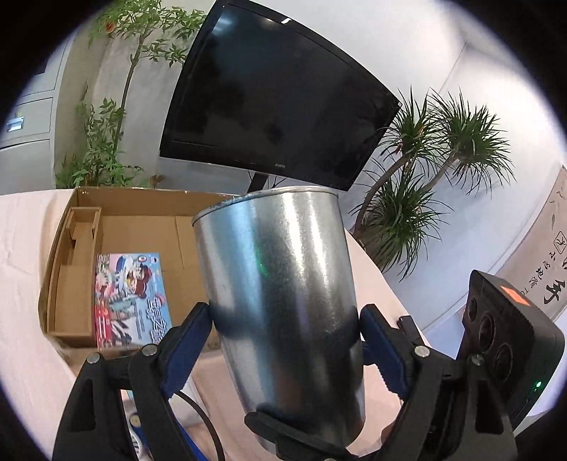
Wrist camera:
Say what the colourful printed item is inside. an open cardboard box
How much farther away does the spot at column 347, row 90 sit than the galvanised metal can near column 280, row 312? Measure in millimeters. around 725 millimetres
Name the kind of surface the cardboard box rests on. a pale, light-coloured tabletop
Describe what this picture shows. A black robotic gripper holds a silver metal container over a pale table with an open cardboard box on it, with a dark flat screen and green plants behind.
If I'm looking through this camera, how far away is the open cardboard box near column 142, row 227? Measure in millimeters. around 423 millimetres
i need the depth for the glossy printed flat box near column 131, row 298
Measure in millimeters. around 271 millimetres
